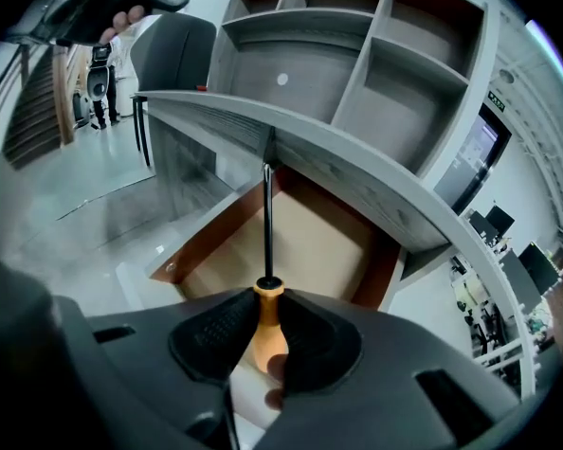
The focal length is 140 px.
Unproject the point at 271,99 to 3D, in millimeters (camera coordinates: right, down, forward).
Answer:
(-35, -528, 476)

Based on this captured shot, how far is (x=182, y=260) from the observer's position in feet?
0.429

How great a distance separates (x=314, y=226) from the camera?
0.205m

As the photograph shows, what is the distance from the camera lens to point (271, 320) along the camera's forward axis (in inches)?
3.84

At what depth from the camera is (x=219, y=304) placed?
0.065 metres

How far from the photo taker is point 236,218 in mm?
172

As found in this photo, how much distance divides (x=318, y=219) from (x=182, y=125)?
0.333 m

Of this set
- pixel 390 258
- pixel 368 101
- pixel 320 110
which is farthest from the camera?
pixel 320 110

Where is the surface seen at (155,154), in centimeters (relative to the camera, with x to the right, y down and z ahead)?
(-55.1, -30.9, 45.5)

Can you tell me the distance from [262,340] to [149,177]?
2.873 ft

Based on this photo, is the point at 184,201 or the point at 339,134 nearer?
the point at 339,134

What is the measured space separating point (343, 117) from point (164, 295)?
927mm

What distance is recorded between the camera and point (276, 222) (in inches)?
8.02

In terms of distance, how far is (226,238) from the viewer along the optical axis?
0.593ft

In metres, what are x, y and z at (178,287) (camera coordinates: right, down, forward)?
(-0.129, 0.080, 0.147)

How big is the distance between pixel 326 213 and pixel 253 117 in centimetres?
16.8

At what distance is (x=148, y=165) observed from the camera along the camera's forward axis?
594 mm

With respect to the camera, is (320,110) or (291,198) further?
(320,110)

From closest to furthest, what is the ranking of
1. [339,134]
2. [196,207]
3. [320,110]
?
[339,134], [320,110], [196,207]

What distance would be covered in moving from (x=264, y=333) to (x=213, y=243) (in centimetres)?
11.5

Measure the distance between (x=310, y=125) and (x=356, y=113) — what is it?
18.25 inches

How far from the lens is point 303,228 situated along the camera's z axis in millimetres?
202

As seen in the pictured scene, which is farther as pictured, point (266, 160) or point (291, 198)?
point (291, 198)
